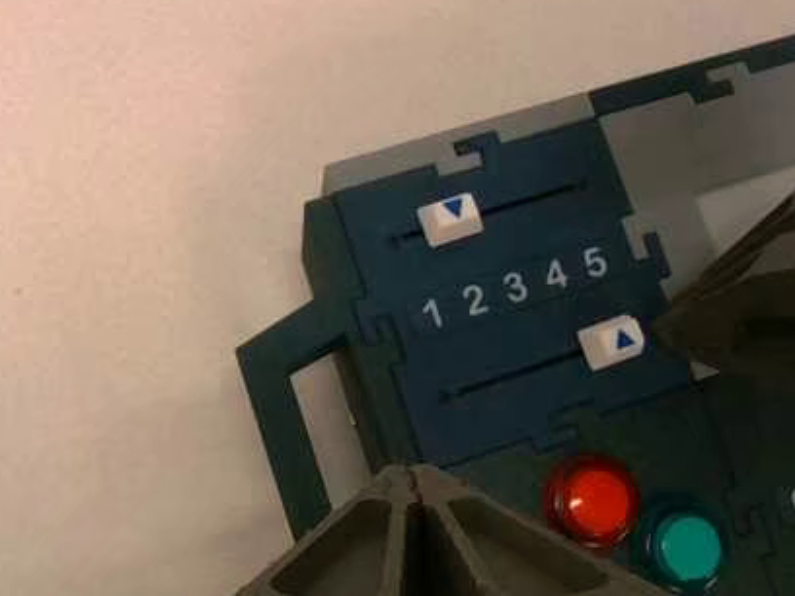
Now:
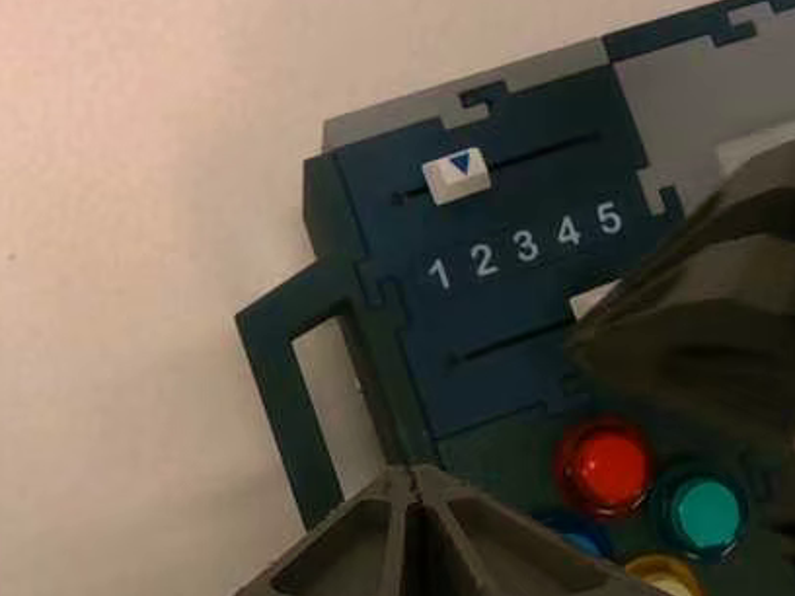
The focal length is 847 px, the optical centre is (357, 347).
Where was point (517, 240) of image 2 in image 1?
[507, 281]
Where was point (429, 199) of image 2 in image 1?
[424, 242]
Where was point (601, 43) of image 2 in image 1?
[587, 98]
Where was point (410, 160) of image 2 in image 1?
[405, 205]
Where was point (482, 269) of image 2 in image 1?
[473, 309]
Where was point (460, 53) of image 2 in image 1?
[454, 106]
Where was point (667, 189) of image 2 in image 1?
[650, 236]
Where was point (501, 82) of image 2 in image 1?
[493, 133]
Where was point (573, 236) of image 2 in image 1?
[561, 279]
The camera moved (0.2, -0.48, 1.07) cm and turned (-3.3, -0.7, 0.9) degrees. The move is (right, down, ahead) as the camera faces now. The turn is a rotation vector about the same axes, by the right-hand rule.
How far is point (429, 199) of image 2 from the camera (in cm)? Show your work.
Same point in image 1: (424, 242)
Lens distortion: small
Without the rotation = (424, 242) rotated by (3.3, 0.7, -0.9) degrees = (433, 191)
Parallax in y = 191 − 199 = -8 px, too small to triangulate
Estimated depth ≈ 27.2 cm
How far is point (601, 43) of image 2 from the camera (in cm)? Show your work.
Same point in image 1: (587, 98)
Lens distortion: small
Without the rotation = (587, 98) rotated by (3.3, 0.7, -0.9) degrees = (598, 39)
Parallax in y = 39 − 43 = -4 px, too small to triangulate
Estimated depth ≈ 28.2 cm
